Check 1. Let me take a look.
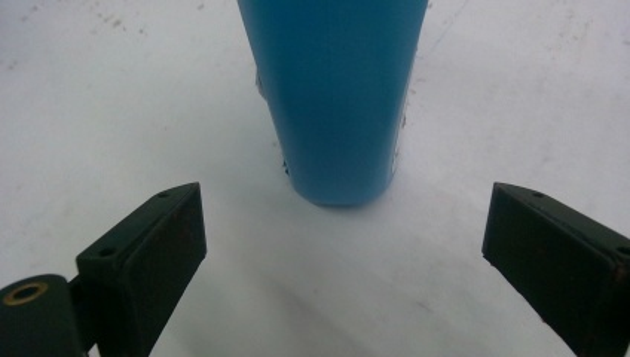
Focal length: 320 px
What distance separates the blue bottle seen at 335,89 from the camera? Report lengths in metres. 0.077 m
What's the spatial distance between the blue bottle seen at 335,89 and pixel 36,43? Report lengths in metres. 0.242 m
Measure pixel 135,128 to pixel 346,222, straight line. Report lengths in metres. 0.120 m
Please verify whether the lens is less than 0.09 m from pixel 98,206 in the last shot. No
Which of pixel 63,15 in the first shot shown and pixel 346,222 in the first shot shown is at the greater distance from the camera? Pixel 63,15 in the first shot shown
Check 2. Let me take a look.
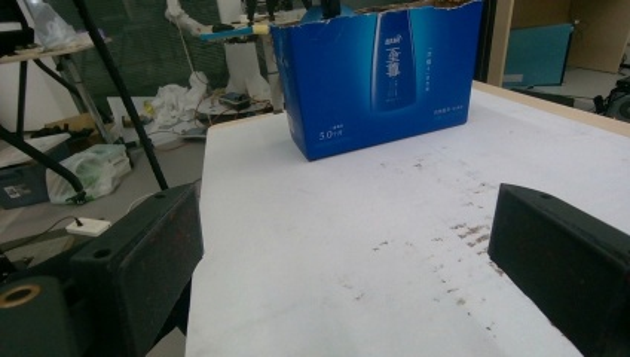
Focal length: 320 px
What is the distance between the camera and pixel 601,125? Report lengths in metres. 0.421 m
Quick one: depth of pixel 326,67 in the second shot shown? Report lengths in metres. 0.378 m
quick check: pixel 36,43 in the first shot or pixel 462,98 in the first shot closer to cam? Pixel 462,98 in the first shot
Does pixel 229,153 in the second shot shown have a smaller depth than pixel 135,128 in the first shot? No
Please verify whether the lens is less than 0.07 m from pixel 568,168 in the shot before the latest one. No
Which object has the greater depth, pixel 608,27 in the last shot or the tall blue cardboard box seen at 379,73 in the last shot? Pixel 608,27 in the last shot
